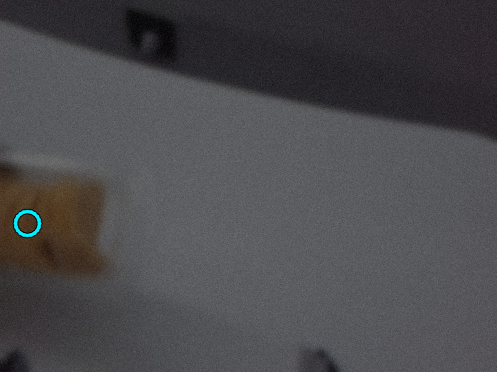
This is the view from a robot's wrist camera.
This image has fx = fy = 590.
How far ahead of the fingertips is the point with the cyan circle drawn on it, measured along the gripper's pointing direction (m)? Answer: 0.137 meters.
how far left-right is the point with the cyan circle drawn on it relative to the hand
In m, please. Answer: Just about 0.080 meters left.
